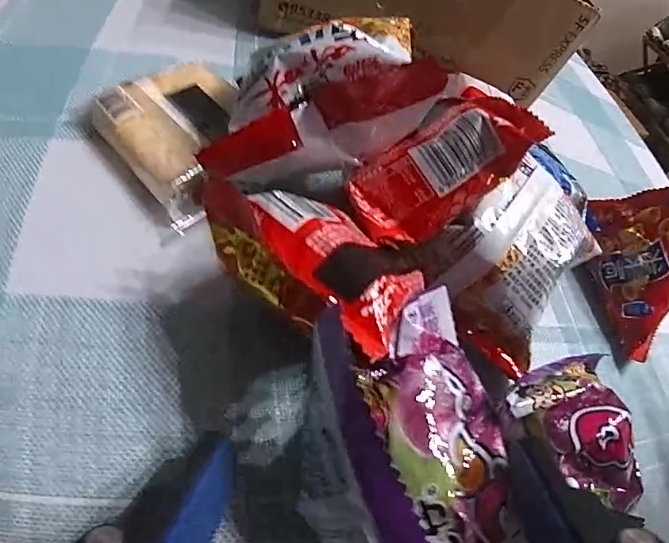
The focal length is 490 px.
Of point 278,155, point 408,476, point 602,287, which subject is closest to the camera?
point 408,476

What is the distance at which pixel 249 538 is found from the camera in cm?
11.9

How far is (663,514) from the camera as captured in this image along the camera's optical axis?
17.2 centimetres

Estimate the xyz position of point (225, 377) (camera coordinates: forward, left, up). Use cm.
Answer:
(14.5, 3.4, -3.2)

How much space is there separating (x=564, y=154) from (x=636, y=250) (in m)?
0.131

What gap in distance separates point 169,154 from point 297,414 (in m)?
0.103

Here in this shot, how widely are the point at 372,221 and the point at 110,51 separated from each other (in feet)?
0.566

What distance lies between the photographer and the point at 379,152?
6.51 inches

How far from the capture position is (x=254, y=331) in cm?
15.8

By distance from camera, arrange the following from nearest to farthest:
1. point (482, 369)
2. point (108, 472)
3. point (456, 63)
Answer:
point (108, 472), point (482, 369), point (456, 63)

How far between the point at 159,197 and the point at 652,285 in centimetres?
23.3

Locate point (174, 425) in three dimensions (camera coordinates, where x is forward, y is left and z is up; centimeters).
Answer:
(13.1, 4.7, -4.3)

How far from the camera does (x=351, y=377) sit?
0.101 meters

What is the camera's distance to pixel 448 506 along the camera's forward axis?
9.4 cm

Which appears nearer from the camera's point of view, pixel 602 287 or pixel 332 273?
pixel 332 273

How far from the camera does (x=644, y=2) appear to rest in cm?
168.4

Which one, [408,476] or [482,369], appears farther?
[482,369]

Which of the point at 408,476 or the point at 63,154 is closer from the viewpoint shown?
the point at 408,476

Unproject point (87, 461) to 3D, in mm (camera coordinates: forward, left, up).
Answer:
(115, 69, -51)

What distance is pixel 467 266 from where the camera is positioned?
16.8cm

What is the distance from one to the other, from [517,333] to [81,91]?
21.5 centimetres

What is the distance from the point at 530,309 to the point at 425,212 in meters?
0.052

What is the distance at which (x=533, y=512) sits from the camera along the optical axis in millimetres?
88
